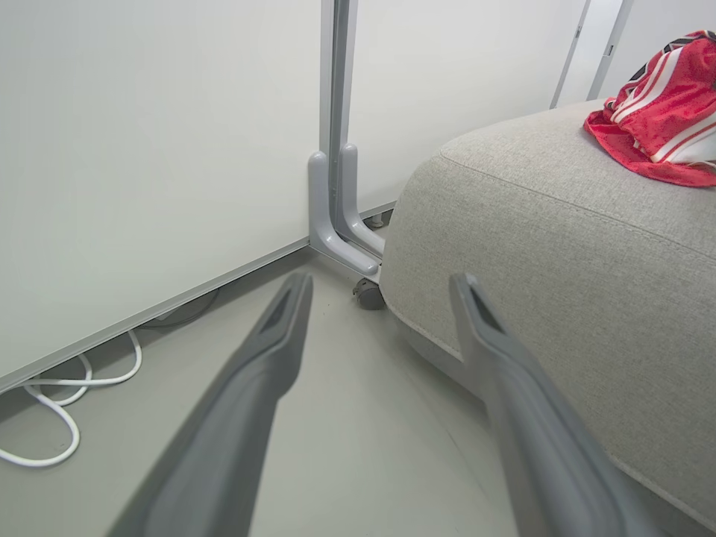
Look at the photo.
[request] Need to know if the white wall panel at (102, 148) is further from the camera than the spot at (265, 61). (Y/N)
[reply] N.
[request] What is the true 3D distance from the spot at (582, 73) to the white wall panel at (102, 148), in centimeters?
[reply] That's roughly 140.3 centimeters.
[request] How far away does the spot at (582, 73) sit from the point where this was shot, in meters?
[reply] Roughly 1.159 meters.
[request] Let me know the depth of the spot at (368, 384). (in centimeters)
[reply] The camera is 55.0 centimeters from the spot at (368, 384).
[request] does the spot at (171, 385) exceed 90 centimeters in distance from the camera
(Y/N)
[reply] N.
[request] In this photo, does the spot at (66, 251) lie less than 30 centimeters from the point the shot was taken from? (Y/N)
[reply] N.
